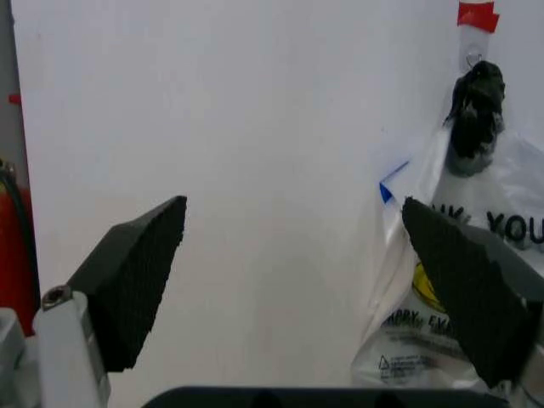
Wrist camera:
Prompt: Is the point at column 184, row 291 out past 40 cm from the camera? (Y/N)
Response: Y

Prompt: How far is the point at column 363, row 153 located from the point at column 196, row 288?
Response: Straight line: 35.7 cm.

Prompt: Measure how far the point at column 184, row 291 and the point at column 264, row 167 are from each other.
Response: My estimate is 23.8 cm.

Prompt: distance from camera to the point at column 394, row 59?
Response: The camera is 44.3 cm from the point at column 394, row 59.

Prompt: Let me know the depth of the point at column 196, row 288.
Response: Maybe 52.8 cm.

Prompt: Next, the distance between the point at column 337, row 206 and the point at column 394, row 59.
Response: 20.2 cm or so.

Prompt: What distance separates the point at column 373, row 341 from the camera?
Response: Estimated at 47.9 cm.

